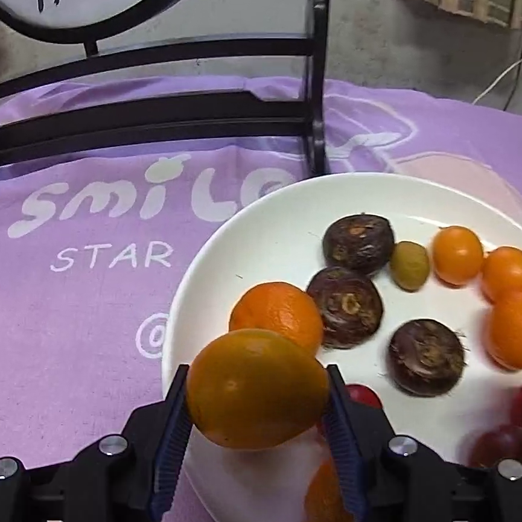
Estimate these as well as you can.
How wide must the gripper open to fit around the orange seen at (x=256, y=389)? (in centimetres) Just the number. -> 4.1
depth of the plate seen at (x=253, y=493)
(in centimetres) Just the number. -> 13.6
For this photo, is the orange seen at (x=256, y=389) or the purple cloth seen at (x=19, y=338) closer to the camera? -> orange
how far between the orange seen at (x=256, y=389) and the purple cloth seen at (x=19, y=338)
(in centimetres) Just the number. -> 18.0
